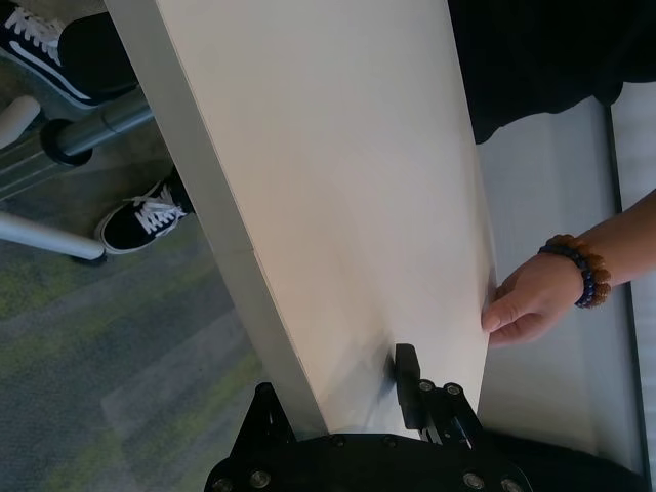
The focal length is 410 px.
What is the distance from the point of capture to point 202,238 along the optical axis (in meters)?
1.129

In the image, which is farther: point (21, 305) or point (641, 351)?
point (641, 351)

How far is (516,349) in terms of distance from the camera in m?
1.351

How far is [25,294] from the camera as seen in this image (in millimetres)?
744

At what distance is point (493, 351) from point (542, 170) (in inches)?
24.79

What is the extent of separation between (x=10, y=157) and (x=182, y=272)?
648 mm

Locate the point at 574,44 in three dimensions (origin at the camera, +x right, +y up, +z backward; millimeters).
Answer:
(309, 255, -501)

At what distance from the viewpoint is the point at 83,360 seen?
0.816 m

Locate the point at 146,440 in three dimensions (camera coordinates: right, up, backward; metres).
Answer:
(-0.411, -0.434, -0.906)

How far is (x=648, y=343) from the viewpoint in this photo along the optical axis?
1.163 m

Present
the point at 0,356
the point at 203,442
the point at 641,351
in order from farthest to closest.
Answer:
the point at 641,351
the point at 203,442
the point at 0,356

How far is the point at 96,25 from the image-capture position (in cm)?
74.5

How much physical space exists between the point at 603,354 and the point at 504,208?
1.776 ft

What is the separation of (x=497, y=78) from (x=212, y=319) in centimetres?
90.5

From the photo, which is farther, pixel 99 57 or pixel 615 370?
pixel 615 370

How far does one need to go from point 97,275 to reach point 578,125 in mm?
1227

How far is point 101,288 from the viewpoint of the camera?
0.869 m

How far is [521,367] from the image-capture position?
4.462ft

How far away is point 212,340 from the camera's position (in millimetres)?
1115

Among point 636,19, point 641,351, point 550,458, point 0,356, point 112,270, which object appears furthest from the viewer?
point 550,458

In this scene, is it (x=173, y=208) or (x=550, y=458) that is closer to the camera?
(x=173, y=208)

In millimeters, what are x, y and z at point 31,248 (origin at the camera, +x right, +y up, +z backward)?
(-565, -1, -762)

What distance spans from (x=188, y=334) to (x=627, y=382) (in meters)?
1.304
